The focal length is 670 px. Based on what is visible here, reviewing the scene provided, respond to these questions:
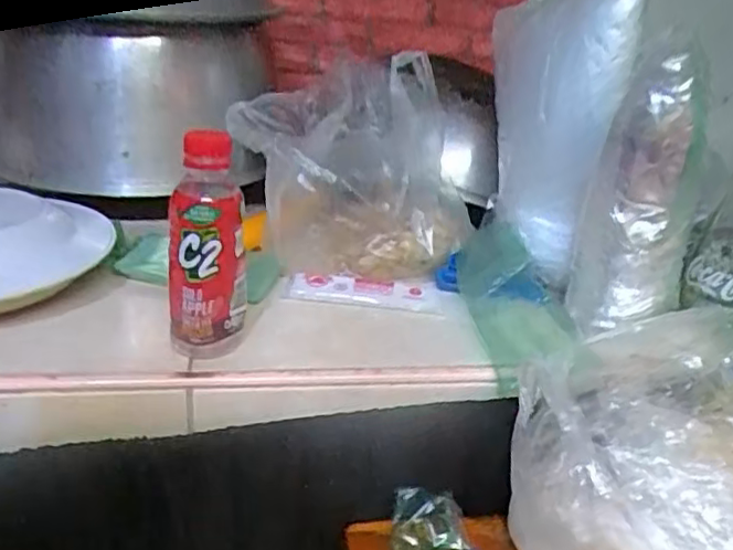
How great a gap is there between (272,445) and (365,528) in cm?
11.8

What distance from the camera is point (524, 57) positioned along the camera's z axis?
56.8 cm

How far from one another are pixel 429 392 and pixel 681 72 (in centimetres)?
27.1

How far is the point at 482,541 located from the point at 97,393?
0.307 m

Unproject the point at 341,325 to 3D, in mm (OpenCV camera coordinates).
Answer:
(-20, 40, 536)

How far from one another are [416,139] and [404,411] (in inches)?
10.75

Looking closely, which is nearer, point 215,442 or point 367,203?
point 215,442

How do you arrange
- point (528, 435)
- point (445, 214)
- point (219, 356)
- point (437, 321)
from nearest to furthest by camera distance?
point (528, 435), point (219, 356), point (437, 321), point (445, 214)

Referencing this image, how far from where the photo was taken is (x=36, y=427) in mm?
423

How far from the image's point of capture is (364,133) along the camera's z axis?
26.24 inches

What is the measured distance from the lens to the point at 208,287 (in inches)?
17.51

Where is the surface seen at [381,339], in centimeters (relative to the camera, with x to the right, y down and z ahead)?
(1.1, 4.9, 51.5)

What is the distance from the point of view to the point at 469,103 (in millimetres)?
702

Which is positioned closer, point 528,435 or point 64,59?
point 528,435

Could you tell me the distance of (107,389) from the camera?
44.1 cm

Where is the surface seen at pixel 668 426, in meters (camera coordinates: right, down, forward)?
(0.187, 0.094, 0.419)

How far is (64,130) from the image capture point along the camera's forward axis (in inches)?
25.47

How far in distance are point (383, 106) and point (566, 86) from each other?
19.7 centimetres

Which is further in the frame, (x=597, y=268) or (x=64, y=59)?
(x=64, y=59)

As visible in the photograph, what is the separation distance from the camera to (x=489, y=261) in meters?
0.591

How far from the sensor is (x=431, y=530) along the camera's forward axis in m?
0.506

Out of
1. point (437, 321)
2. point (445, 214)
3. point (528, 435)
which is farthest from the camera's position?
point (445, 214)

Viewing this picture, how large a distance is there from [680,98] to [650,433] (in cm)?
21.9
